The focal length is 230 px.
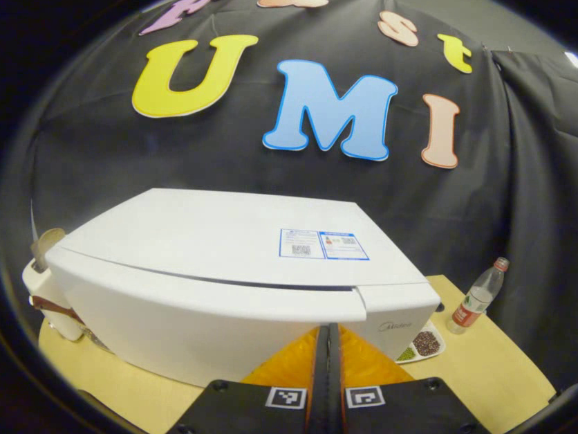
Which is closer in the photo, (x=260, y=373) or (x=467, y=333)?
(x=260, y=373)

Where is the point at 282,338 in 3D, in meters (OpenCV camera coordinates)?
(-0.009, 0.105, 0.147)

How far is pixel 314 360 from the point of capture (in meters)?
0.088

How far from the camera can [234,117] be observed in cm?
49.4

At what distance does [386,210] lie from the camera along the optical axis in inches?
24.26

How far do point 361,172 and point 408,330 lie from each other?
0.500 metres

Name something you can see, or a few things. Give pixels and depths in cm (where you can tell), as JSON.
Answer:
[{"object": "bottle", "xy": [478, 297], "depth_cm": 30.8}, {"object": "white container", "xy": [63, 325]}, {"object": "wooden table", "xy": [478, 382]}, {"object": "white microwave", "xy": [217, 238], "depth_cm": 23.7}, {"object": "dish", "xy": [420, 345], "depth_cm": 32.9}]

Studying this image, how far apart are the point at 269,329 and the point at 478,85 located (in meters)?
1.135

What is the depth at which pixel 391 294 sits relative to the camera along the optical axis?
16.1 centimetres

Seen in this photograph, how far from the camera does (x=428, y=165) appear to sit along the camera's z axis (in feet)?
1.899

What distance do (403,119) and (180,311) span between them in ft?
2.339

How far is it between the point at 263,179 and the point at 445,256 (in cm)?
71.1

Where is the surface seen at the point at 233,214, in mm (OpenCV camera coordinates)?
(-80, -4, 308)

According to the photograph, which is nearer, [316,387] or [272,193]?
[316,387]

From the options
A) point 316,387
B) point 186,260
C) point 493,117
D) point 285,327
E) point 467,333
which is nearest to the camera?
point 316,387

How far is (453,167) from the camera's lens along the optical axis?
58.1 cm

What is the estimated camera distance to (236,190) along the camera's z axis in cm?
55.5

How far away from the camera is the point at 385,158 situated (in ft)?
1.862
